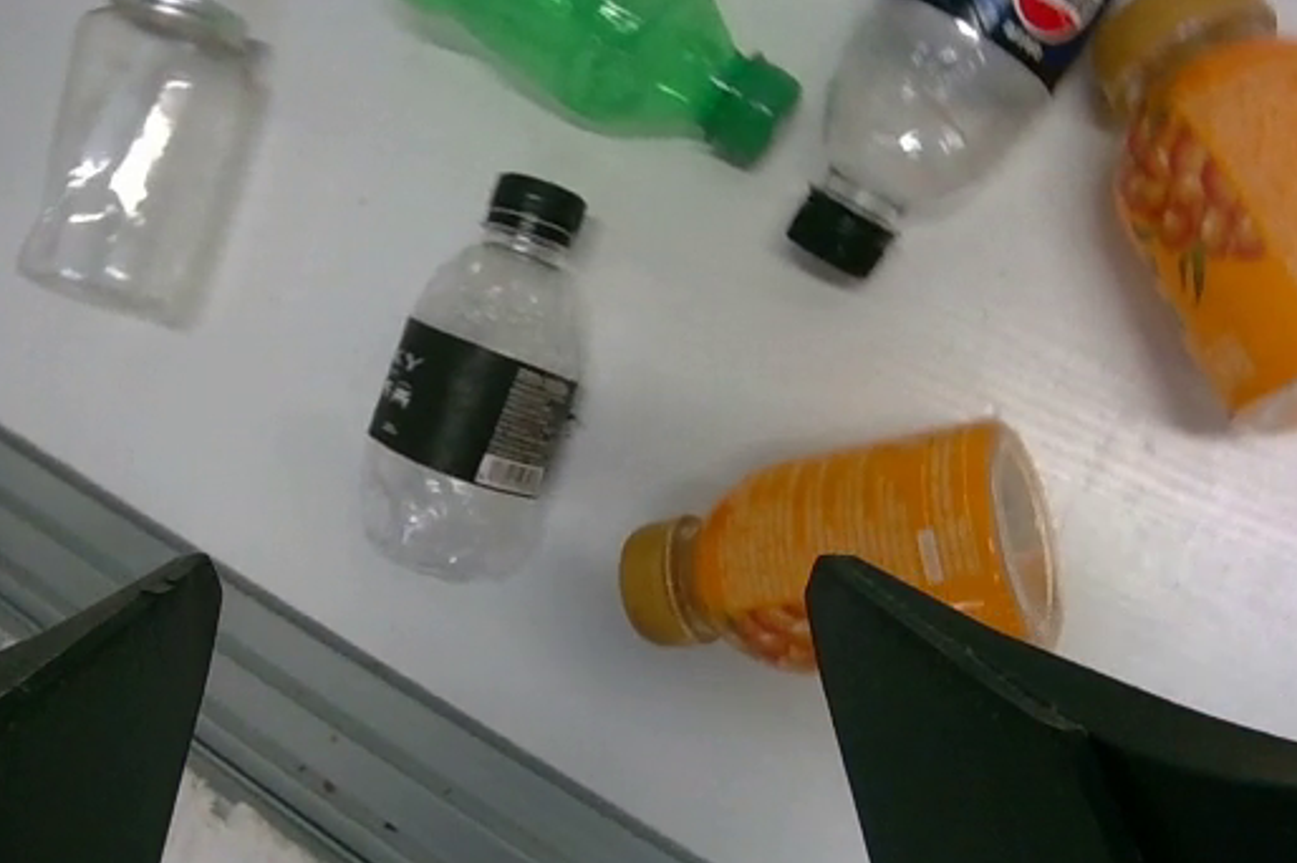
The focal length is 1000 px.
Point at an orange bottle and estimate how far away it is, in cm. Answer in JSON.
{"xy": [944, 508], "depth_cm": 24.4}
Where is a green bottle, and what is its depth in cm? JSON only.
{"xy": [596, 11], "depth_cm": 31.8}
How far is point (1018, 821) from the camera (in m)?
0.086
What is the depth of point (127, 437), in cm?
44.2
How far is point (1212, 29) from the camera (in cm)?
25.0
